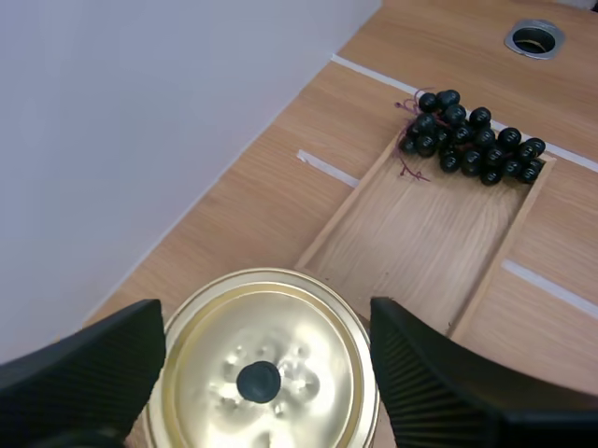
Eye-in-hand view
How much more distant than the lid at x=267, y=358 is the round metal grommet at x=535, y=37? No need to be exact. 26 cm
Distance of the grapes at x=472, y=140 from the lens? No need to be exact. 35 cm
How far off is the lid at x=267, y=358 from the round metal grommet at x=535, y=37? No need to be exact. 54 cm
What's the distance from my viewpoint to pixel x=309, y=235? No need to be exact. 34 cm
Checking: how far is pixel x=379, y=103 from my camera right now? No need to be exact. 41 cm
Tell me the distance between the camera and pixel x=377, y=115. No need to be exact. 40 cm
Tell me the distance between the camera and pixel x=97, y=189. No need to be exact. 31 cm
